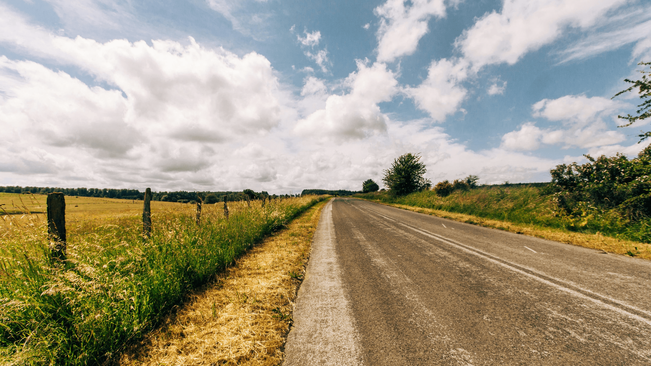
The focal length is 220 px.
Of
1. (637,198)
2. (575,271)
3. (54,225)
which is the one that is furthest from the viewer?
(637,198)

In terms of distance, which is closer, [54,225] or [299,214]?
[54,225]

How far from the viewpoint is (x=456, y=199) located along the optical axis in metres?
15.9

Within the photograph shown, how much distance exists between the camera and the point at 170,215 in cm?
613

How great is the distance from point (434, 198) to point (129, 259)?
20.0m

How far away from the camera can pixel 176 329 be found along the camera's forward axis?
108 inches

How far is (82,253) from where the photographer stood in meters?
3.33

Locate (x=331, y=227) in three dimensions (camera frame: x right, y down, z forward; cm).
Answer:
(28, 212, 1049)

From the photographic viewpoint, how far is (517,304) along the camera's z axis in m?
3.00

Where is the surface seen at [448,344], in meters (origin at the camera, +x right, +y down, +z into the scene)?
(1.27, 1.67, 2.28)

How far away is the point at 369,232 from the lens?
865cm

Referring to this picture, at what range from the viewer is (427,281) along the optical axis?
12.7 ft

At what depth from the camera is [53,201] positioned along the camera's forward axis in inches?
133

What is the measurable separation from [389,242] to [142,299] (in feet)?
19.6

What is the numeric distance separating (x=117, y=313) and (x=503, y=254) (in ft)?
23.7

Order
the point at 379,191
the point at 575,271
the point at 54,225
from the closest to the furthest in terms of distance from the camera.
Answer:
the point at 54,225 → the point at 575,271 → the point at 379,191

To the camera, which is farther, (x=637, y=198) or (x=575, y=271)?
(x=637, y=198)

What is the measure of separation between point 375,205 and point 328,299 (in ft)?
75.0

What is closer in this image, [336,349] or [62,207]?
[336,349]

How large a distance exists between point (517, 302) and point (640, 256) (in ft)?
15.5

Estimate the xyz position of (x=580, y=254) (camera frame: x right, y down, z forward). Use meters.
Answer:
(5.88, 1.66, 5.11)

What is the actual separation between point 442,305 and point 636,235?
796 cm

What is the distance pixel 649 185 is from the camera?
752cm
